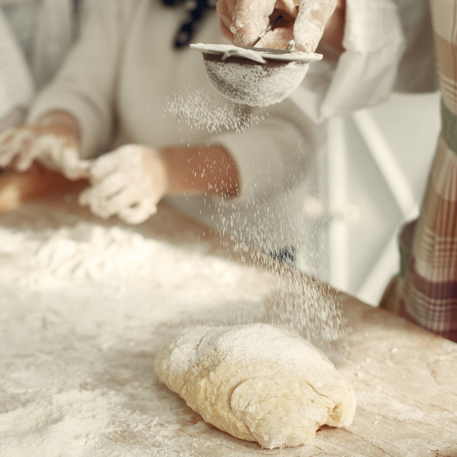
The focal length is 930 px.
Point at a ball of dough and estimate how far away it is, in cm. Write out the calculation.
Position in the image: (256, 382)
Edges: (158, 354), (353, 411)
Span in pixels = √((353 − 158)² + (411 − 354)²) = 203 px
Physical span ≈ 16.8 cm
Distance = focal length × physical span / span in pixels = 930 × 16.8 / 203 = 77.0 cm
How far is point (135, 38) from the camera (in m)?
1.31
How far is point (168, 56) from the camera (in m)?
1.25
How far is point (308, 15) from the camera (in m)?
0.81
